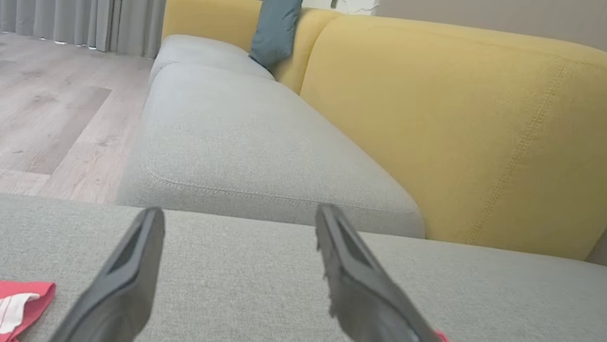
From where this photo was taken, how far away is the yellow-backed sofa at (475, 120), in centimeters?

76

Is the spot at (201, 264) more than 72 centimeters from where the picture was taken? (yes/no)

no

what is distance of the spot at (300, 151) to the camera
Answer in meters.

0.78

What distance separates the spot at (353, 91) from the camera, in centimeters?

124

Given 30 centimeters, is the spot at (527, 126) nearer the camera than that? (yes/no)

no

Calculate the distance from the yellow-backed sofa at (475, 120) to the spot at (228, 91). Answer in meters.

0.66

